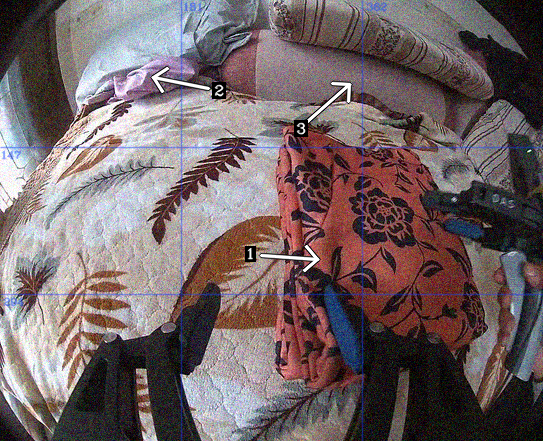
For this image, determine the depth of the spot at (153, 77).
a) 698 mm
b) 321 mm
b)
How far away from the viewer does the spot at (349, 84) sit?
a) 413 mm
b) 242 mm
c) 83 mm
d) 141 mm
a)
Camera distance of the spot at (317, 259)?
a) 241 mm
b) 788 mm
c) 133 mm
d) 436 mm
c)
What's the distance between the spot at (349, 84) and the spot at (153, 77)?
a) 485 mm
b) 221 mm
a)
